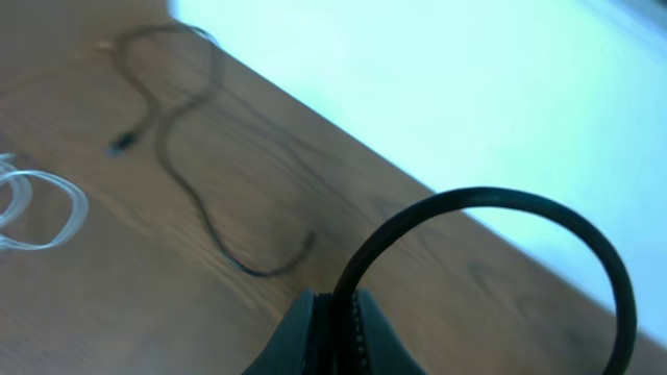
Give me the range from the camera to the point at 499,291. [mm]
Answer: 568 mm.
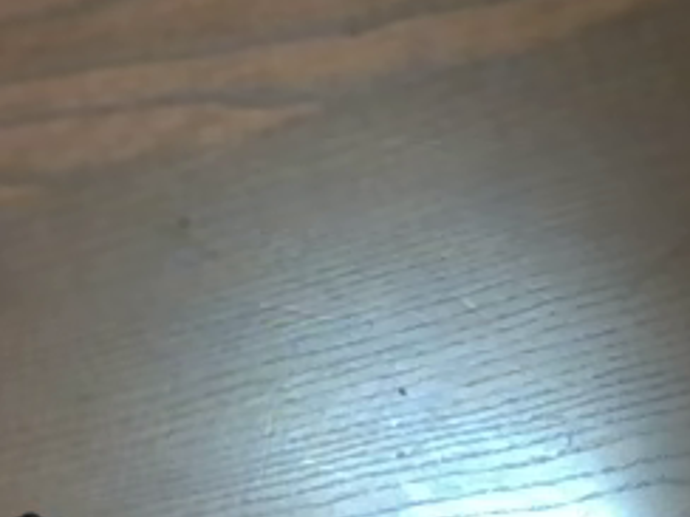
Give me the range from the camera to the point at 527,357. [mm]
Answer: 327 mm.
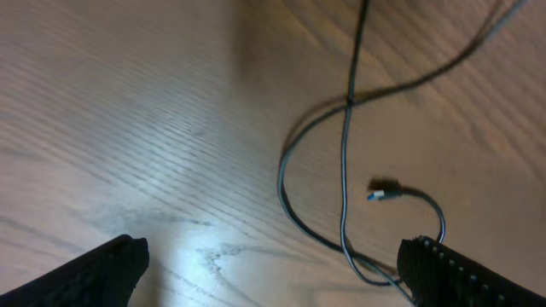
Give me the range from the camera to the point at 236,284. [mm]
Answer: 280 mm.
